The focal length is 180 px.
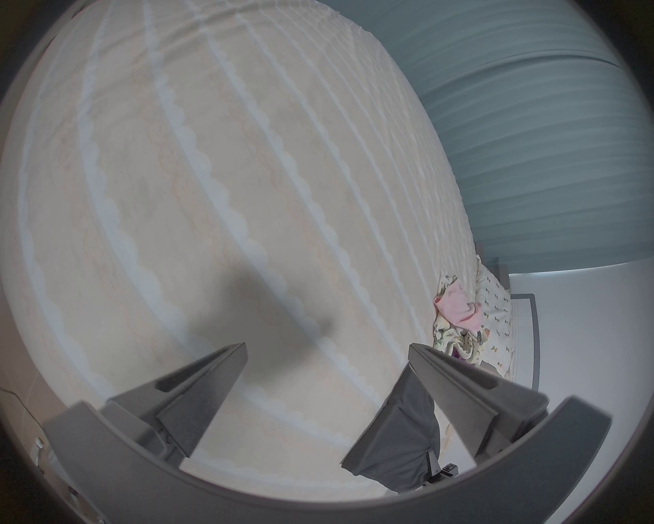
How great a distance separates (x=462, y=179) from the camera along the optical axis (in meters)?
1.070

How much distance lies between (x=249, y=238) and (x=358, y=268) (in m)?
0.129

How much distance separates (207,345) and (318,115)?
0.277 metres

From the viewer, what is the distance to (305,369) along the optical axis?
0.501ft

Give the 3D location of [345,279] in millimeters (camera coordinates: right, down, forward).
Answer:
(21, 19, 195)

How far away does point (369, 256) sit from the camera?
225 mm

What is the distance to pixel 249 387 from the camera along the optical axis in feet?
0.385

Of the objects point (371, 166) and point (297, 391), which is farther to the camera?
point (371, 166)

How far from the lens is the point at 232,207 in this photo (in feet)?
0.413

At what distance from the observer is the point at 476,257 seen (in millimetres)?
1021

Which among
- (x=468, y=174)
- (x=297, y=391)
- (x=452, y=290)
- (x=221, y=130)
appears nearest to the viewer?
(x=221, y=130)

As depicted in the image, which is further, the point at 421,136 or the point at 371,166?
the point at 421,136

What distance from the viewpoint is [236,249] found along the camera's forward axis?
12.7 cm

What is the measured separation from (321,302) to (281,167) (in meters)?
0.138

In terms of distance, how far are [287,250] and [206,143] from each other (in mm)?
117

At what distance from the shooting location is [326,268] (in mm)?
179

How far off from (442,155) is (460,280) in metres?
0.638

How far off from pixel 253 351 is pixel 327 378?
0.293ft

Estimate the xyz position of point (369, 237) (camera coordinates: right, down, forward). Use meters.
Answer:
(0.058, -0.032, 0.229)

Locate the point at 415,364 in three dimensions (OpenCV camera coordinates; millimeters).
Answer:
(48, 55, 81)

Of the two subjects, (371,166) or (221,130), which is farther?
(371,166)

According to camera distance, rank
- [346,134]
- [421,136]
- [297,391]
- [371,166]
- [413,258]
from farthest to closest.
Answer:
[421,136] > [413,258] > [371,166] > [346,134] > [297,391]

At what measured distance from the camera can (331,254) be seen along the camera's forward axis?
0.609 ft
